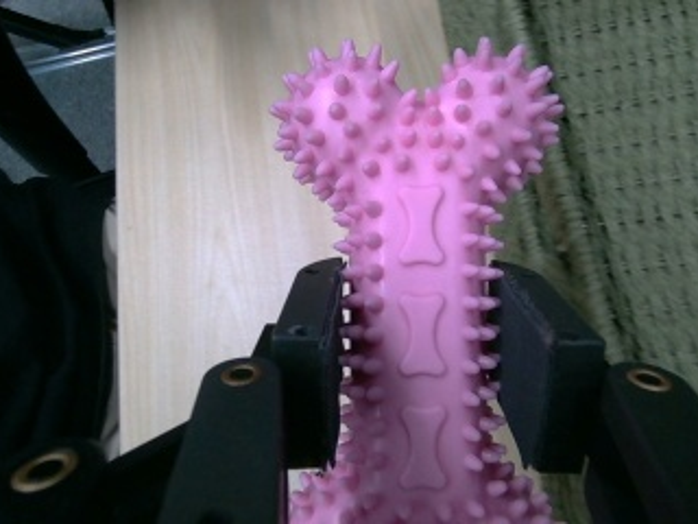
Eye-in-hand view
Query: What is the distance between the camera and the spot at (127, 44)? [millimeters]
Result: 365mm
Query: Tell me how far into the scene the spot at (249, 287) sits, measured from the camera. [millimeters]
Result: 289mm
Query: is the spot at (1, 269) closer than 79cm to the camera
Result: Yes
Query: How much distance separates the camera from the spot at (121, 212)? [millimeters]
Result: 320mm
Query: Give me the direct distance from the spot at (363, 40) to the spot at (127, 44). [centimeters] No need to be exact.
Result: 18cm
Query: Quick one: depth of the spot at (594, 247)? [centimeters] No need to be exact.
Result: 25cm
